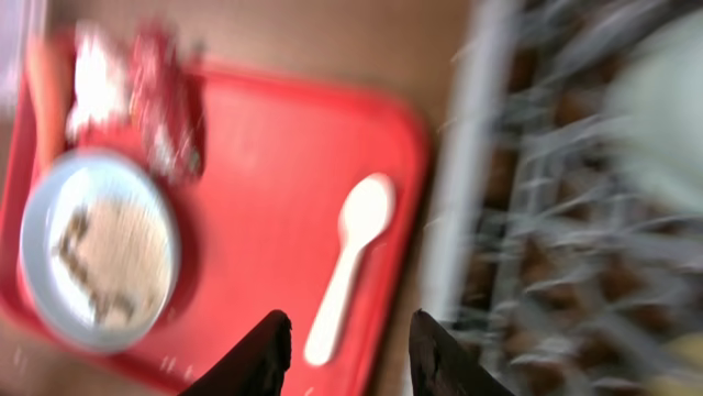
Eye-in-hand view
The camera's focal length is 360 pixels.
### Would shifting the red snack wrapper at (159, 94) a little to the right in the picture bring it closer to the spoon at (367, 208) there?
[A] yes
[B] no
A

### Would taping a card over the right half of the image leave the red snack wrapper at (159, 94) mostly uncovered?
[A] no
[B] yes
B

